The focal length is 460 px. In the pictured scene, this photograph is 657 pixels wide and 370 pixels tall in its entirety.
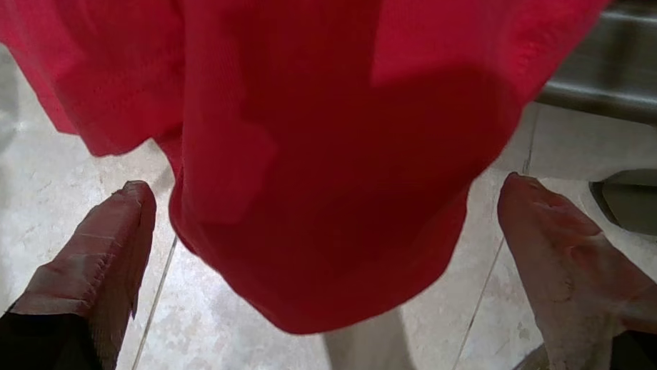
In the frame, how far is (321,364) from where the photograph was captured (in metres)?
0.515

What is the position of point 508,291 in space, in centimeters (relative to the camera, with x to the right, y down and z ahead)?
(21.3, 12.8, 56.6)

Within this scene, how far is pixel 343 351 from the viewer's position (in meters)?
0.520

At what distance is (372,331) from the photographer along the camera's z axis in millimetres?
529

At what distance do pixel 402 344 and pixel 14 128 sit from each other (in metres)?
0.473

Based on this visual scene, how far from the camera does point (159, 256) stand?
1.551 feet

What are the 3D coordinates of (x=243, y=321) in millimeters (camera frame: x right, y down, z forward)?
(-94, 148, 492)

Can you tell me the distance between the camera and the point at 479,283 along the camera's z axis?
55.7 cm

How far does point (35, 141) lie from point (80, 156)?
0.147 feet

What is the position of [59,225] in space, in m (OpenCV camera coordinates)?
(-0.273, 0.041, 0.446)

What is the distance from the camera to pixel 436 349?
1.798ft

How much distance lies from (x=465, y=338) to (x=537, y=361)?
9.8 cm

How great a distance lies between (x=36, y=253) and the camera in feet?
1.448

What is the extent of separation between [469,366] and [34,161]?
534 millimetres

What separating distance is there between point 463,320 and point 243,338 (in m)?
0.259

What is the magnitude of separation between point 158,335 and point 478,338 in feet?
1.218

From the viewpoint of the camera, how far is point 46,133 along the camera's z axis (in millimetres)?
441

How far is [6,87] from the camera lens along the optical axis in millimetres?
430
